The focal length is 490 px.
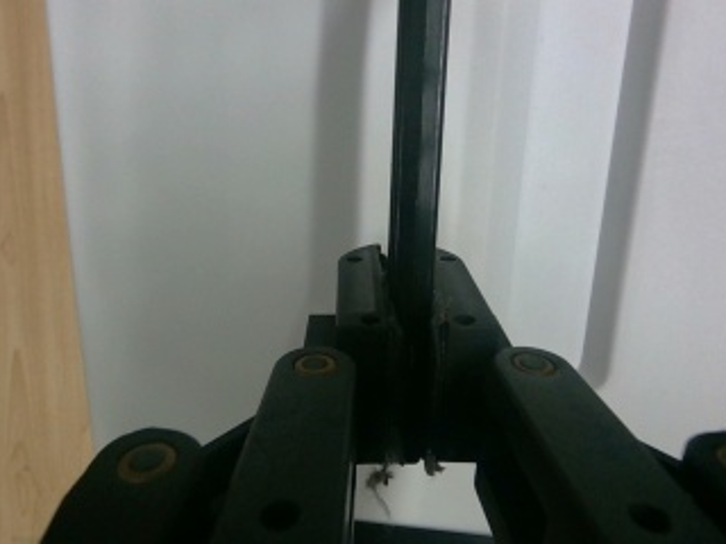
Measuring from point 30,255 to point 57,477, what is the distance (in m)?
0.17

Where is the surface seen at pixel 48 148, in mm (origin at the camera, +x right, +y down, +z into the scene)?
(-209, -82, 319)

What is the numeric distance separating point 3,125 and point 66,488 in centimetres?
26.8

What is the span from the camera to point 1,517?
0.38 m

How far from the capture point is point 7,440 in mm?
361

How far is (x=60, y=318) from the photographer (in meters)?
0.34

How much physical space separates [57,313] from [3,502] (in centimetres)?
16.6

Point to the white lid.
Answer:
(209,205)

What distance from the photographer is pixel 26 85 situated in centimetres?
31.3

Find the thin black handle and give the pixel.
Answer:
[418,146]

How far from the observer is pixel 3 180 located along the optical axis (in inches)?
12.76

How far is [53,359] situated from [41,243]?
0.276 feet

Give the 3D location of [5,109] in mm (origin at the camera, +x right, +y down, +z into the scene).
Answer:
(-236, -107, 316)

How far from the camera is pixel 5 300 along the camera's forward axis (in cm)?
33.9

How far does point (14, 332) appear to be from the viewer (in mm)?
344

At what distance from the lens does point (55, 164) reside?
32.0 cm
